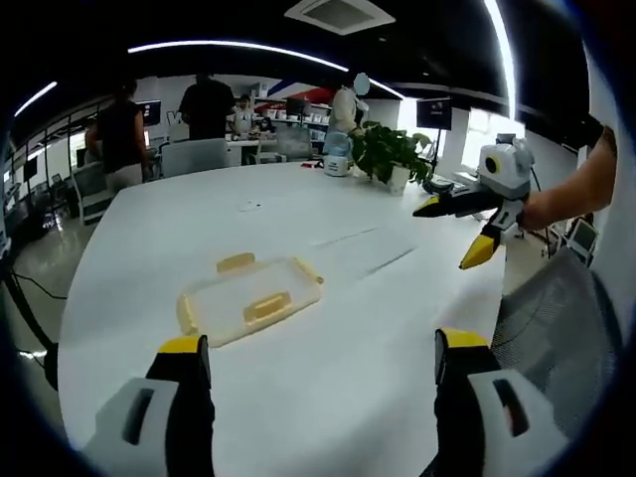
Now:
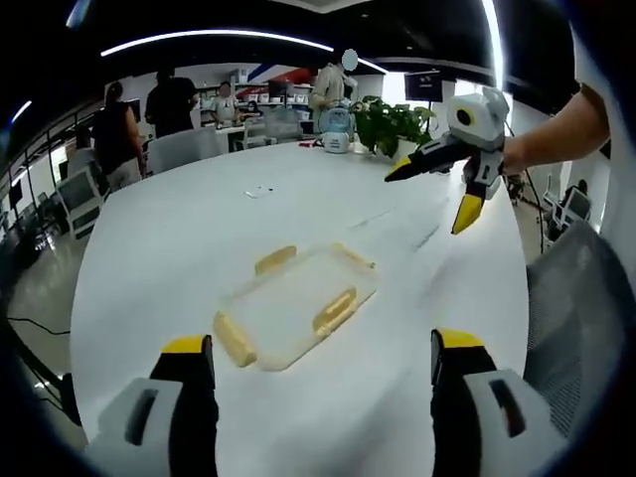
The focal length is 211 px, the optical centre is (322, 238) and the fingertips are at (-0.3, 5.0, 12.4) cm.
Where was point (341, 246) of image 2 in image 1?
[295, 260]
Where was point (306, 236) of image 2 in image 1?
[271, 247]
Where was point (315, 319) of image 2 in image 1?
[245, 311]
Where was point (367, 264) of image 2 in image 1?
[314, 278]
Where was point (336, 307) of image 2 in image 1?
[266, 305]
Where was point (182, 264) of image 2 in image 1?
[166, 258]
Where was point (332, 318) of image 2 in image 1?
[264, 314]
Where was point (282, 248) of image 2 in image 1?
[241, 254]
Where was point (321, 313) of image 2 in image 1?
[250, 307]
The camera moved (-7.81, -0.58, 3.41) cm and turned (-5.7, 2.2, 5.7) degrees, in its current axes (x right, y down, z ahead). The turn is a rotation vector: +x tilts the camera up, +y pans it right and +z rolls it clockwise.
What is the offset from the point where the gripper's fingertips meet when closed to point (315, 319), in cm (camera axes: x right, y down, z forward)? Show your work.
Match in image 1: (245, 311)
Lens distortion: too large to triangulate
Depth by eye ≈ 17.7 cm
Right of the camera ≈ -0.6 cm
Down from the camera ≈ 7.2 cm
Offset = (right, down, depth) - fingertips = (-0.6, 7.2, 17.7) - (-0.3, 5.0, 12.4) = (-0.3, 2.2, 5.3) cm
Between the fingers? no
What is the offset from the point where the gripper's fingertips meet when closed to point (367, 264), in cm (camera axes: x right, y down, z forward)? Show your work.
Match in image 1: (314, 278)
Lens distortion: small
With the camera's turn undone = (314, 278) rotated by (5.7, -2.2, -5.7) degrees = (309, 258)
Shift in x = 309 - 367 = -58 px
Pixels from centre = 309 - 322 = -13 px
Depth = (focal length * move right - pixels from centre * move ahead) / shift = (211 * (-7.81) - (-13) * 3.41) / (-58) = (-1647.91 - (-44.33)) / (-58) = -1603.58 / (-58) = 27.6 cm
Right of the camera ≈ 6.1 cm
Down from the camera ≈ 3.6 cm
Offset = (right, down, depth) - fingertips = (6.1, 3.6, 27.6) - (-0.3, 5.0, 12.4) = (6.4, -1.4, 15.2) cm
Between the fingers? no
